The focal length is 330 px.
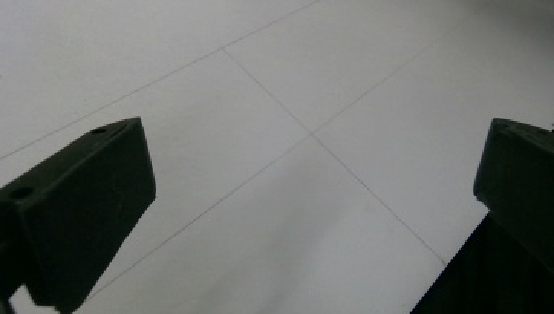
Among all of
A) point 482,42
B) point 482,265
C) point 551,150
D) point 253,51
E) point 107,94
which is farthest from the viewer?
point 482,42

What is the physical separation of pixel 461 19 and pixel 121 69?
0.279 meters

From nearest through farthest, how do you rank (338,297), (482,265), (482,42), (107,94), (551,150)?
(551,150), (338,297), (482,265), (107,94), (482,42)

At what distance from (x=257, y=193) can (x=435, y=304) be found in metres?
0.110

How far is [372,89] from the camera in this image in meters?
0.233

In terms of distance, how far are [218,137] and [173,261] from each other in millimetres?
75

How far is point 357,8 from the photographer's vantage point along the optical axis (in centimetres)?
27.6

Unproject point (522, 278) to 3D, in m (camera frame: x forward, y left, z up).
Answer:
(0.188, -0.145, -0.072)

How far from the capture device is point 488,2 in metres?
0.301

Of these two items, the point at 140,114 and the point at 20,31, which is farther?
the point at 20,31

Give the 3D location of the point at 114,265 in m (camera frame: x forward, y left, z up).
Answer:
(0.161, 0.078, -0.052)

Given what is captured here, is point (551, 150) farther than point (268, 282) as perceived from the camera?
No

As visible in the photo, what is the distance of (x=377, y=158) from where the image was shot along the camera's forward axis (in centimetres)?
20.6

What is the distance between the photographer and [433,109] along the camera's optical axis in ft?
0.755

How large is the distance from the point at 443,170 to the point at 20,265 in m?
0.211

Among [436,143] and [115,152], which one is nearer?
[115,152]

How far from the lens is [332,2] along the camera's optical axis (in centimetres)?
27.7

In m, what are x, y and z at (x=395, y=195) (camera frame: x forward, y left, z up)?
(0.194, -0.071, -0.023)

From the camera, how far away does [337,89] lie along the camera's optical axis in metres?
0.230

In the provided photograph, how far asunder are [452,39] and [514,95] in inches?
2.65

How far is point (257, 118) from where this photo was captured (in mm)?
212

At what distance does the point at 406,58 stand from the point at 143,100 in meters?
0.192

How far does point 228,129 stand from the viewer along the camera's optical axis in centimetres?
20.6
